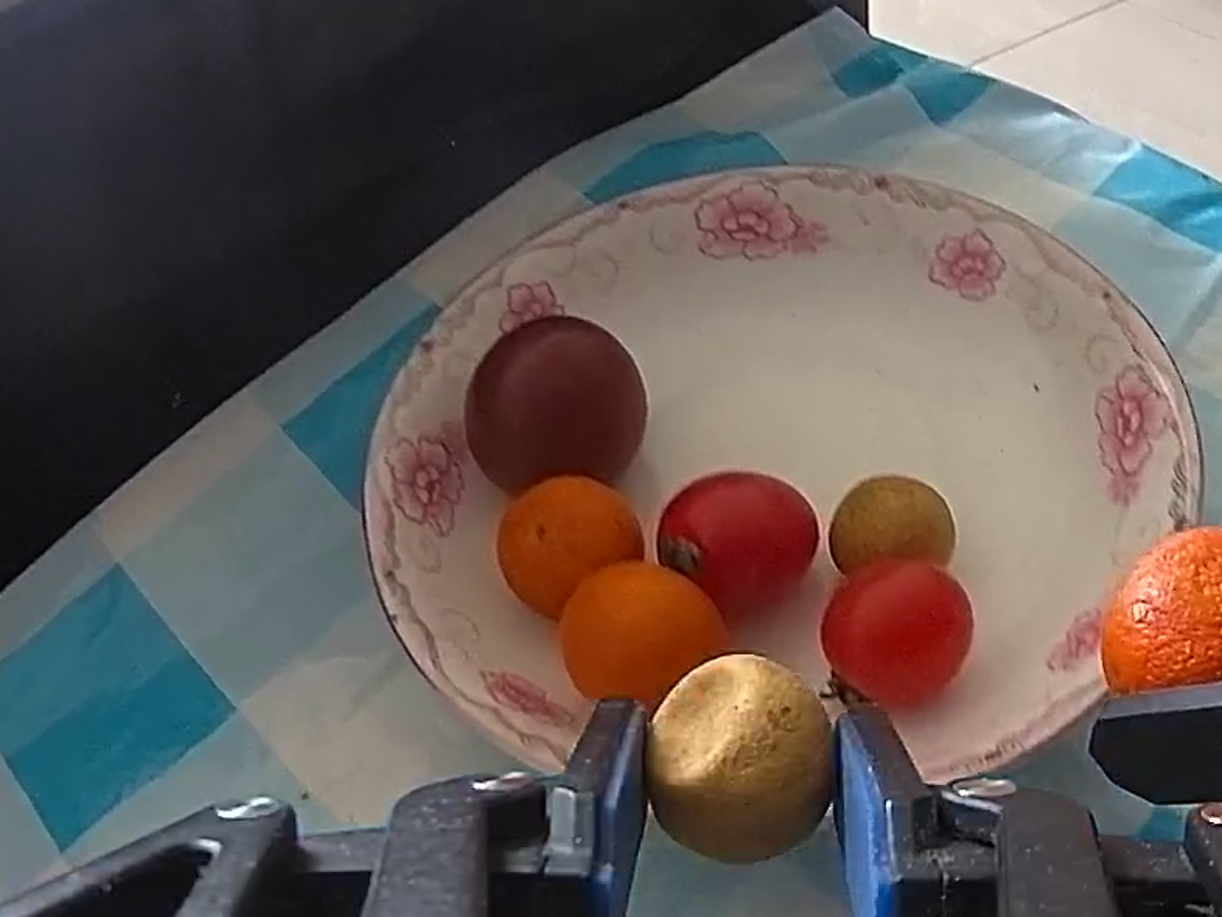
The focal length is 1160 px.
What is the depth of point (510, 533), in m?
0.237
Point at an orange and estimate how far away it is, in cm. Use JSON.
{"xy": [1208, 603], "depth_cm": 15.3}
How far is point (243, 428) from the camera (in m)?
0.294
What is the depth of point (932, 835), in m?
0.109
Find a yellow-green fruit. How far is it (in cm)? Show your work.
Location: (742, 737)
Edges: (740, 655), (740, 863)
Apparent span = 863 - 655 = 208 px
True span: about 2.7 cm
Depth = focal length * true span / apparent span = 1160 * 2.7 / 208 = 15.1 cm
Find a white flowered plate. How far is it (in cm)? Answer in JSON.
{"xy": [820, 330], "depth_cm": 29.6}
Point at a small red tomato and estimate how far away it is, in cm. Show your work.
Location: (742, 533)
Edges: (684, 488), (798, 582)
Apparent span = sqrt((798 - 684)^2 + (582 - 488)^2) = 148 px
True span: about 3.0 cm
Depth = focal length * true span / apparent span = 1160 * 3.0 / 148 = 23.5 cm
